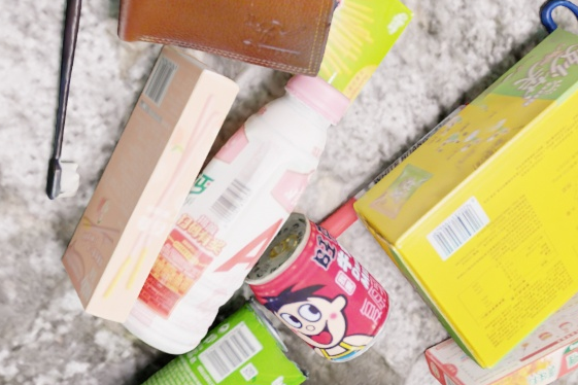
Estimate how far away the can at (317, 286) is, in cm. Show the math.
Edge pixels: (267, 247), (374, 339)
Real span ≈ 9.8 cm
Apparent span = √((374 - 267)² + (339 - 247)²) = 141 px
Focal length ≈ 950 px
Distance from the camera = focal length · real span / apparent span = 950 · 9.8 / 141 = 66.0 cm
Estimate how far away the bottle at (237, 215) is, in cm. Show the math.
Edge pixels: (321, 79), (144, 342)
Real span ≈ 20.4 cm
Apparent span = √((321 - 144)² + (342 - 79)²) = 317 px
Distance from the camera = focal length · real span / apparent span = 950 · 20.4 / 317 = 61.1 cm
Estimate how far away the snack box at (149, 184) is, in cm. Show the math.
Edge pixels: (203, 64), (85, 309)
Real span ≈ 16.6 cm
Apparent span = √((203 - 85)² + (309 - 64)²) = 272 px
Distance from the camera = focal length · real span / apparent span = 950 · 16.6 / 272 = 58.0 cm
